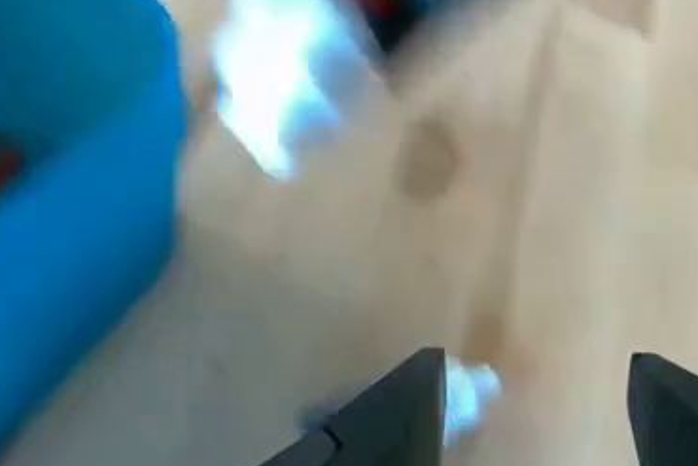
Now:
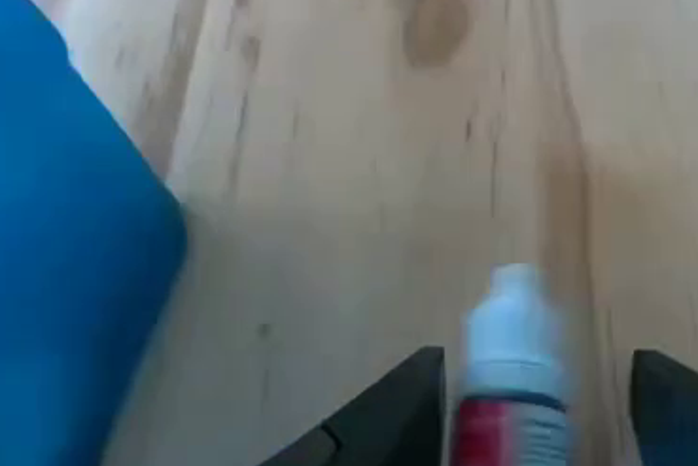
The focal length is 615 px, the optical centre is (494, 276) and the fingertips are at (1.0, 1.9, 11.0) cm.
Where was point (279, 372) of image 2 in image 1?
[209, 408]
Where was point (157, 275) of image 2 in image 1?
[136, 291]
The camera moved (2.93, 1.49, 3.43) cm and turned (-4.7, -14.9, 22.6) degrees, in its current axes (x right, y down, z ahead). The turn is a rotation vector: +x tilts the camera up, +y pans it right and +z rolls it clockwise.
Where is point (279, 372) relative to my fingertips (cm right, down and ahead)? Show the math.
Same point in image 1: (209, 408)
Lens distortion: small
Corrected for the turn = (209, 408) rotated by (4.7, 14.9, -22.6) degrees = (441, 411)
Shift in x = 441 − 279 = 162 px
Pixels from centre = 441 − 494 = -53 px
Depth = (focal length × move right − pixels from centre × move ahead) / shift = (615 × 2.93 − (-53) × 3.43) / 162 = (1801.95 − (-181.79)) / 162 = 1983.74 / 162 = 12.2 cm
Right of the camera = (x − centre x) × depth / focal length = (279 − 494) × 12.2 / 615 = -4.3 cm
Down from the camera = (y − centre y) × depth / focal length = (372 − 276) × 12.2 / 615 = 1.9 cm
Offset = (right, down, depth) − fingertips = (-4.3, 1.9, 12.2) − (1.0, 1.9, 11.0) = (-5.3, 0.0, 1.2) cm
Is that point where the fingertips would close? no
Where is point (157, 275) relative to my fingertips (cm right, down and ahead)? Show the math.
Same point in image 1: (136, 291)
Lens distortion: small
Corrected for the turn = (136, 291) rotated by (4.7, 14.9, -22.6) degrees = (343, 335)
Shift in x = 343 − 157 = 186 px
Pixels from centre = 343 − 494 = -151 px
Depth = (focal length × move right − pixels from centre × move ahead) / shift = (615 × 2.93 − (-151) × 3.43) / 186 = (1801.95 − (-517.93)) / 186 = 2319.88 / 186 = 12.5 cm
Right of the camera = (x − centre x) × depth / focal length = (157 − 494) × 12.5 / 615 = -6.8 cm
Down from the camera = (y − centre y) × depth / focal length = (275 − 276) × 12.5 / 615 = 0.0 cm
Offset = (right, down, depth) − fingertips = (-6.8, 0.0, 12.5) − (1.0, 1.9, 11.0) = (-7.8, -1.9, 1.5) cm
Is that point where the fingertips would close? no
